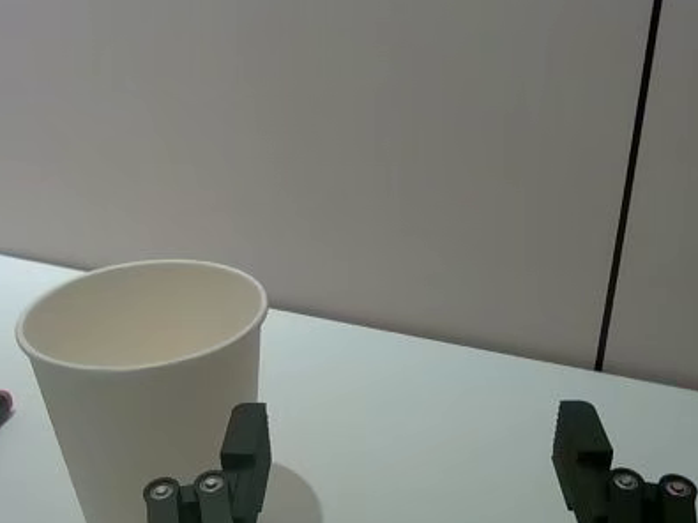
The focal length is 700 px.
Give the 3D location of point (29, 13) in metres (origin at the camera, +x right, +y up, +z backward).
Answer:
(-0.229, 0.178, -0.506)

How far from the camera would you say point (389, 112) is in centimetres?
42.9

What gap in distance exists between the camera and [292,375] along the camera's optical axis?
431 millimetres

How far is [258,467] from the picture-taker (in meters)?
0.16

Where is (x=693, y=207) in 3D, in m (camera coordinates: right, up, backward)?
(0.191, 0.030, -0.379)

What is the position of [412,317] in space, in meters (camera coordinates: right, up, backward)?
(0.044, -0.039, -0.477)

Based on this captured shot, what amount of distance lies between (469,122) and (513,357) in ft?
0.51

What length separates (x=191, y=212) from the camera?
517mm

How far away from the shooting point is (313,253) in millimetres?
489

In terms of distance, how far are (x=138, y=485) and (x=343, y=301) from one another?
26.4cm

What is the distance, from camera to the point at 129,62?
0.49 metres

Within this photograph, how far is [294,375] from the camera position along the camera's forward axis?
1.413 ft

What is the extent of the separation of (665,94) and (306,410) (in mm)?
261

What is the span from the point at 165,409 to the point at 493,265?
262 millimetres

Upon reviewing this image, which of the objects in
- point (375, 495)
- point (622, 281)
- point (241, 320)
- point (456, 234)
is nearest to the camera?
point (241, 320)

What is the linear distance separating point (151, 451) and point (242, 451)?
0.309ft

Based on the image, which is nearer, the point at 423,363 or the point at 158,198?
the point at 423,363

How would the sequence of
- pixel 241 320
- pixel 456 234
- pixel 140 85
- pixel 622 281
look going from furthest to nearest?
pixel 140 85
pixel 456 234
pixel 622 281
pixel 241 320

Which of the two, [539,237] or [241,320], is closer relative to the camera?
[241,320]

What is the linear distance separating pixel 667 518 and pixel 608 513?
0.037ft

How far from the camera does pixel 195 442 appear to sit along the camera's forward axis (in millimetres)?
246

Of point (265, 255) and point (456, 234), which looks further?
point (265, 255)

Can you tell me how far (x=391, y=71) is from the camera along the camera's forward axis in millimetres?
419
